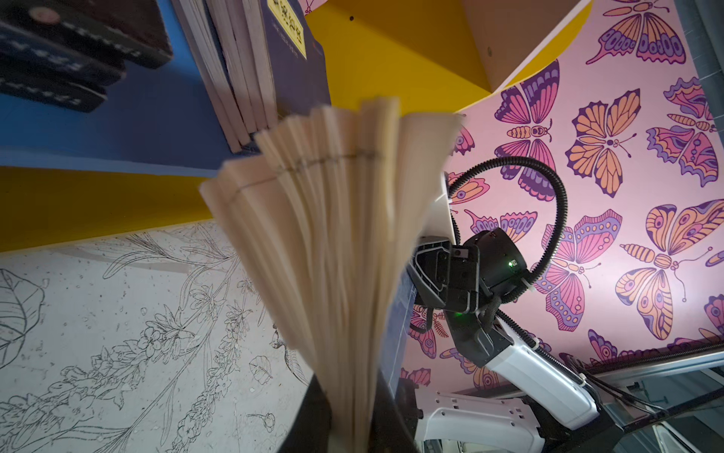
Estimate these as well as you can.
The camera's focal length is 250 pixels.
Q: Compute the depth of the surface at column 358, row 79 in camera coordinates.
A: The range from the camera to the surface at column 358, row 79 is 349 millimetres.
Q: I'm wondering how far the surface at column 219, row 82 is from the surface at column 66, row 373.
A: The vector from the surface at column 66, row 373 to the surface at column 219, row 82 has a length of 224 millimetres.
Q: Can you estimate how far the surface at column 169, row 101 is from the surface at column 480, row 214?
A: From the surface at column 480, row 214 to the surface at column 169, row 101 it is 687 millimetres.
